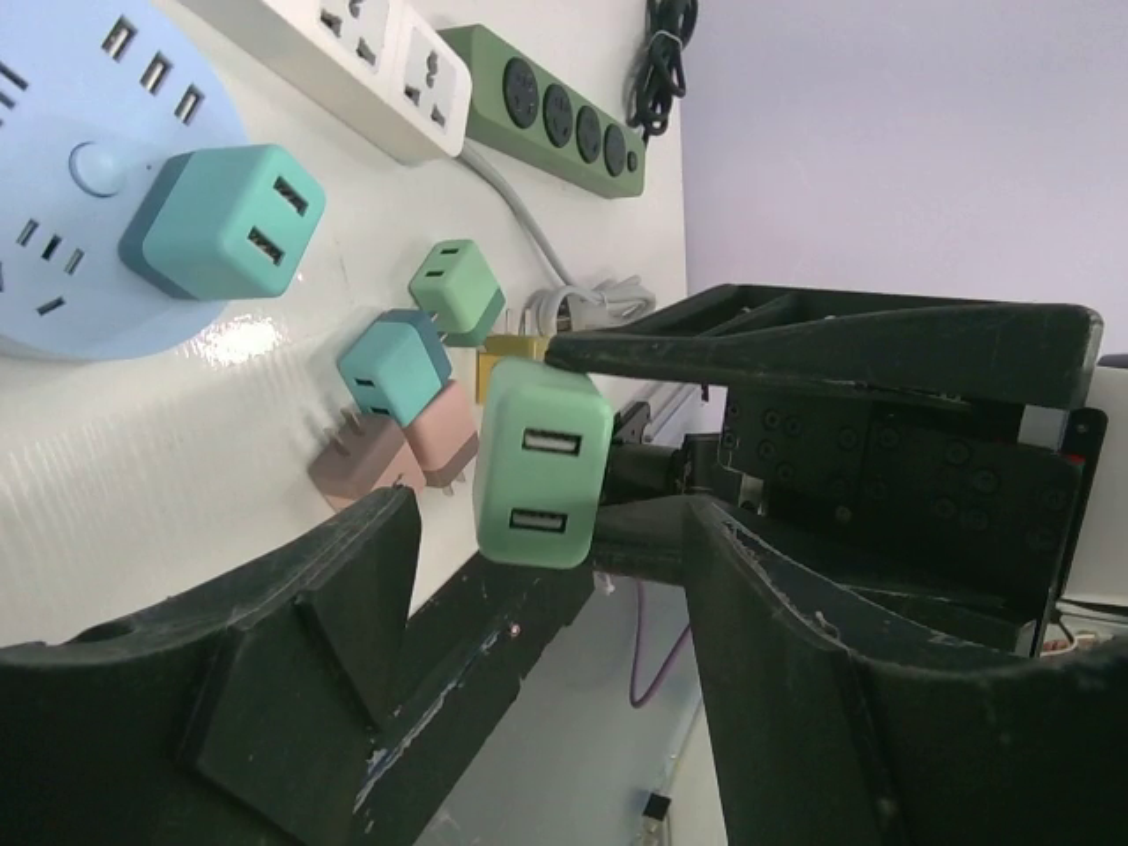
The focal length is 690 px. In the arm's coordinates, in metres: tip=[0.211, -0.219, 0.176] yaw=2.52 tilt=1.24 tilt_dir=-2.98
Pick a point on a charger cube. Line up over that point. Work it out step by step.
Charger cube: at (221, 221)
Where the gripper would land: (539, 503)
Offset right in the image ≈ -0.001 m
Offset up in the image ≈ 0.066 m
Image right, in the arm's axes = (cos(yaw), sin(yaw)) = (cos(2.52), sin(2.52)) = (-0.813, 0.582)
Image up, in the arm's axes = (-sin(yaw), cos(yaw)) = (-0.582, -0.813)
Move = offset right · image right + offset up · image up = -0.001 · (-0.813, 0.582) + 0.066 · (-0.582, -0.813) = (-0.038, -0.054) m
Target = tip + move = (0.211, -0.219) + (-0.038, -0.054) = (0.173, -0.273) m
Distance to move = √((-0.038)² + (-0.054)²) = 0.066 m
Lined up before moving (within 0.02 m)? 0.066 ≥ 0.02, so no
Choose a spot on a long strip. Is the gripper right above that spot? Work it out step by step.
Long strip: at (552, 111)
Where the gripper would land: (539, 503)
Offset right in the image ≈ 0.260 m
Offset up in the image ≈ 0.164 m
Image right, in the arm's axes = (cos(yaw), sin(yaw)) = (cos(2.52), sin(2.52)) = (-0.813, 0.582)
Image up, in the arm's axes = (-sin(yaw), cos(yaw)) = (-0.582, -0.813)
Move = offset right · image right + offset up · image up = 0.260 · (-0.813, 0.582) + 0.164 · (-0.582, -0.813) = (-0.307, 0.018) m
Target = tip + move = (0.211, -0.219) + (-0.307, 0.018) = (-0.096, -0.201) m
Distance to move = √((-0.307)² + 0.018²) = 0.308 m
Lined up (within 0.02 m)? 0.308 ≥ 0.02, so no
